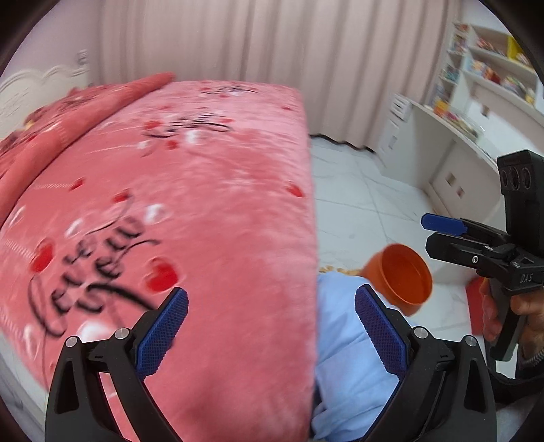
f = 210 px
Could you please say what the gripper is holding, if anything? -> It doesn't appear to hold anything
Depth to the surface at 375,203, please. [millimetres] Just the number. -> 1296
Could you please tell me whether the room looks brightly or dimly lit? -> Brightly lit
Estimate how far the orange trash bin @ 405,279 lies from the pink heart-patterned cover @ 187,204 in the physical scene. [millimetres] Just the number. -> 716
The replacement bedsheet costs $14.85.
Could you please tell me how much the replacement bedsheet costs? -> $14.85
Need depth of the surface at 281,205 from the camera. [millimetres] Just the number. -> 376
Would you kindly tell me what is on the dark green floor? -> The floor is whitish, not dark green
